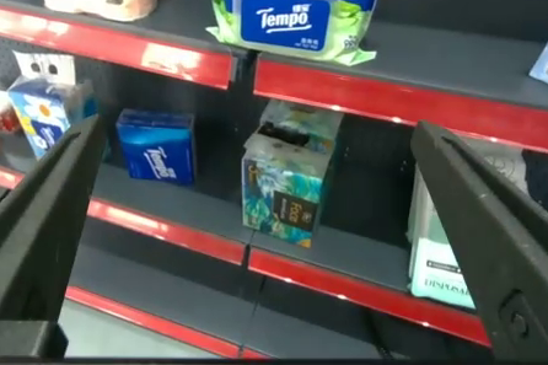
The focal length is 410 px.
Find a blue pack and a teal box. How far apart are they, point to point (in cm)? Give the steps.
Blue pack: pixel (155, 133), depth ≈ 78.2 cm
Teal box: pixel (52, 105), depth ≈ 78.2 cm
Difference across the image ≈ 20.7 cm
Depth difference = 78.2 - 78.2 = 0.0 cm
Total distance = √(difference across the image² + depth difference²) = √(20.7² + 0.0²) = 20.7 cm
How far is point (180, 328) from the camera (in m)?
1.034
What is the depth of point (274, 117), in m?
0.691
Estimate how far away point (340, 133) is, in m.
0.732
